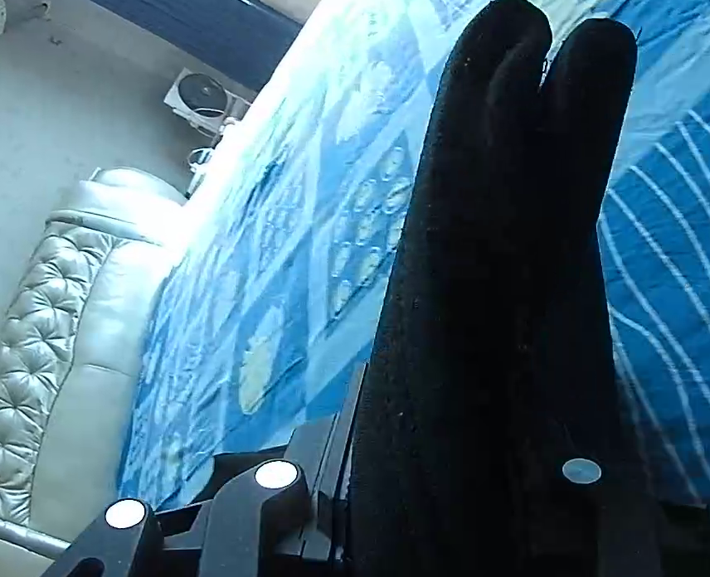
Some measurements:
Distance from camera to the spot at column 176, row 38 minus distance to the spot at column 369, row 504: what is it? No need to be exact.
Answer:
The distance from the camera to the spot at column 176, row 38 exceeds that to the spot at column 369, row 504 by 2.8 metres.
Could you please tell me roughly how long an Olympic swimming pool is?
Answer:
50 metres
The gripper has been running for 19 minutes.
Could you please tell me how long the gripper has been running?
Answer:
The gripper has been running for 19 minutes.
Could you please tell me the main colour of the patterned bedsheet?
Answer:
The patterned bedsheet is mainly blue.
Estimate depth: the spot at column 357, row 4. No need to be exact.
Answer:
Along the camera's viewing axis, the spot at column 357, row 4 is 1.0 metres out.
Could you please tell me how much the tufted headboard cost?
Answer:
I'm sorry, but I can't tell the headboard's price from the photo.
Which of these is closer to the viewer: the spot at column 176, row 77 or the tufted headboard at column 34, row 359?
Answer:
Between the spot at column 176, row 77 and the tufted headboard at column 34, row 359, the lens is nearest to the tufted headboard at column 34, row 359.
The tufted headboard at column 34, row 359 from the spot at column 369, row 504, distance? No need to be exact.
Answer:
A straight line from the tufted headboard at column 34, row 359 to the spot at column 369, row 504 would be 1.8 metres long.
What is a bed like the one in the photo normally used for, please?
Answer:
A bed is normally used for sleeping or resting.
